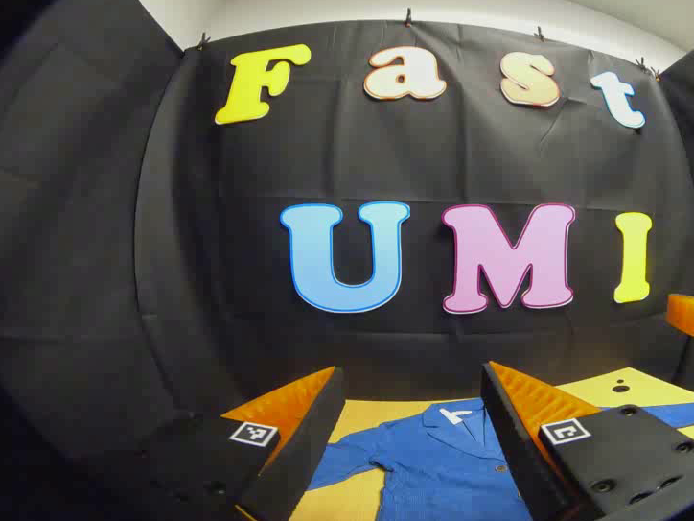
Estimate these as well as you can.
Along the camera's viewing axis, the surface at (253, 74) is 68.8 centimetres out.
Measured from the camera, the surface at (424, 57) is 60.6 centimetres away.
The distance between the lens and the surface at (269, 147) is 70.6 centimetres.
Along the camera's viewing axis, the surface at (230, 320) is 77.7 centimetres out.
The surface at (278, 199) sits 71.7 centimetres from the camera.
